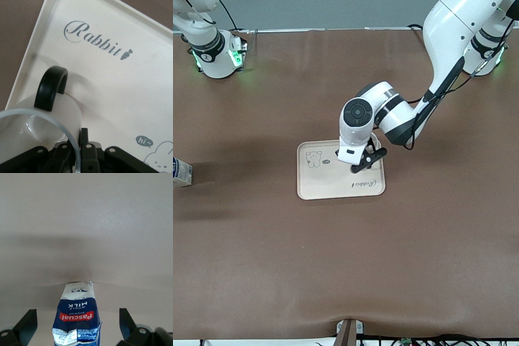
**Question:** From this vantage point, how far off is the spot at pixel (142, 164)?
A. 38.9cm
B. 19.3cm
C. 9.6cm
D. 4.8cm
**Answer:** C

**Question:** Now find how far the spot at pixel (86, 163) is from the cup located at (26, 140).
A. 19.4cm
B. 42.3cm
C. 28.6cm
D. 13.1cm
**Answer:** D

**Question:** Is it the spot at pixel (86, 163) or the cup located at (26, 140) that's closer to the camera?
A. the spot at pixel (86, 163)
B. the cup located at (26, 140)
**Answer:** A

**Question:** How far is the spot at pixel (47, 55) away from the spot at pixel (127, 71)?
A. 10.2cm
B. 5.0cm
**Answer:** A

